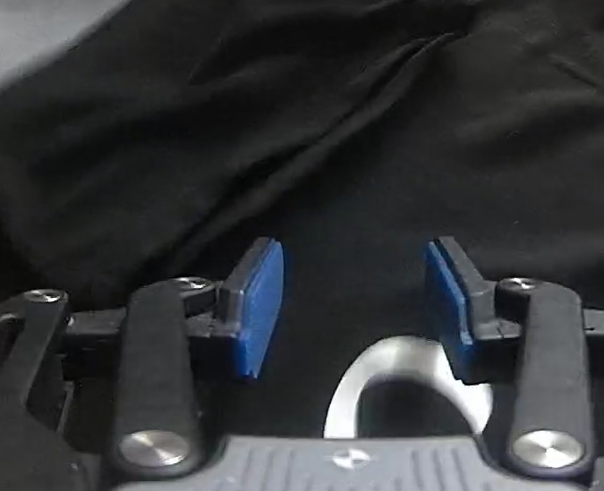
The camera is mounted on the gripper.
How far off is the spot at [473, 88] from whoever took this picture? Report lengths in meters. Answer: Approximately 0.203 m.
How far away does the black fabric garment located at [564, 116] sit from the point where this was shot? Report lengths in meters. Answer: It's about 0.193 m away.
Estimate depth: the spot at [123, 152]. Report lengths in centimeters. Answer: I'd estimate 20.7 cm.
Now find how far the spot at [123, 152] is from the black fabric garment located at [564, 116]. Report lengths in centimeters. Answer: They're about 14.0 cm apart.
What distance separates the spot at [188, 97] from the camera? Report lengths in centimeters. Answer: Approximately 21.1 cm.
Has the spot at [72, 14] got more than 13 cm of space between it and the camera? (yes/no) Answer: yes
